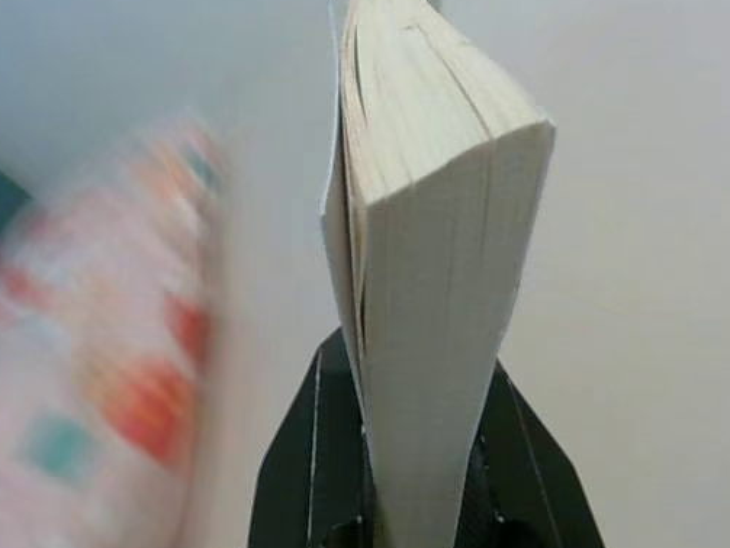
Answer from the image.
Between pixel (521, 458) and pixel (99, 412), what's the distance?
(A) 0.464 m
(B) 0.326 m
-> B
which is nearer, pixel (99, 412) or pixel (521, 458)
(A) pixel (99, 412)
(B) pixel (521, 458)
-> B
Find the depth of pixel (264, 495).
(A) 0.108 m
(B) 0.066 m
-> B
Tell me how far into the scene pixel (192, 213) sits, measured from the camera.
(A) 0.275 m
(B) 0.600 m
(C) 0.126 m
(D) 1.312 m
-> B
